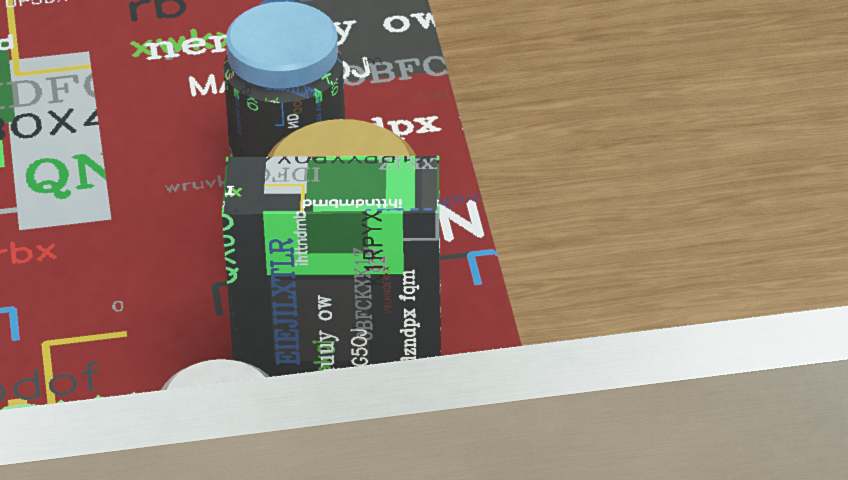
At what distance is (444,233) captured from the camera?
1589mm

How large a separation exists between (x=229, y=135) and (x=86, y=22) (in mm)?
196

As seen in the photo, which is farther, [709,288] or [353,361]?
[709,288]

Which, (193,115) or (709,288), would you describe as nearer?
(193,115)

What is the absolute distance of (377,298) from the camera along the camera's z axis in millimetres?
1388

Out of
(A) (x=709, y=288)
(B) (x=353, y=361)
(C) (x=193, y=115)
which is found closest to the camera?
(B) (x=353, y=361)

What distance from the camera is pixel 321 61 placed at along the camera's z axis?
1520 mm

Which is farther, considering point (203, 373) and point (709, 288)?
point (709, 288)

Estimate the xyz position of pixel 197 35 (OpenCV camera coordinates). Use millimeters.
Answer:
(-126, -114, 1715)

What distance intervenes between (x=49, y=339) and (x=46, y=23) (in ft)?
0.844

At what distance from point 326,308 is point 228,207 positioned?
0.234 ft

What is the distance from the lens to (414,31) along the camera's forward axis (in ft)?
5.628

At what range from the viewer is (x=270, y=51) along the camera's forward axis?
152.1cm

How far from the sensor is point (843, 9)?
10.326ft

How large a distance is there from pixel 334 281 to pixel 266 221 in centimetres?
4.6

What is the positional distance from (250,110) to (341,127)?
6.9 centimetres

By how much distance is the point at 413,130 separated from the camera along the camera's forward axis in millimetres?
1651

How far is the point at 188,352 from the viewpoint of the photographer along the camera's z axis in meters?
1.526

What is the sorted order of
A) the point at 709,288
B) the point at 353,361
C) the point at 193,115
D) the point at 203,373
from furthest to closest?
the point at 709,288 → the point at 193,115 → the point at 353,361 → the point at 203,373

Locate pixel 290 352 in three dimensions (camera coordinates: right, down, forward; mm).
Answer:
(-61, 52, 1411)

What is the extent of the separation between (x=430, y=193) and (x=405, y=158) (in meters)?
0.027

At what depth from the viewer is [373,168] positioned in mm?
1375

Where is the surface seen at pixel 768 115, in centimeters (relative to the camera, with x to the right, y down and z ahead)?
(33.8, -12.2, 302.3)
